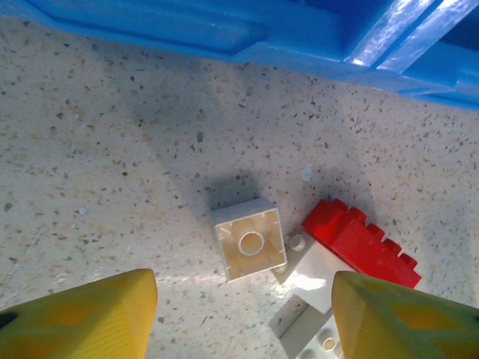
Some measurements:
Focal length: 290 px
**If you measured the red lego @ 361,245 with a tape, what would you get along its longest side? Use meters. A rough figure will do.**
0.07 meters

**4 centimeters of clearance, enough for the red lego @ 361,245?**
yes

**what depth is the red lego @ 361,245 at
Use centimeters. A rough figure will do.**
15 centimeters

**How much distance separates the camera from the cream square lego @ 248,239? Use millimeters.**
142 millimeters

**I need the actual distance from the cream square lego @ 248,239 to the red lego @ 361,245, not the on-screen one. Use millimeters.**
59 millimeters

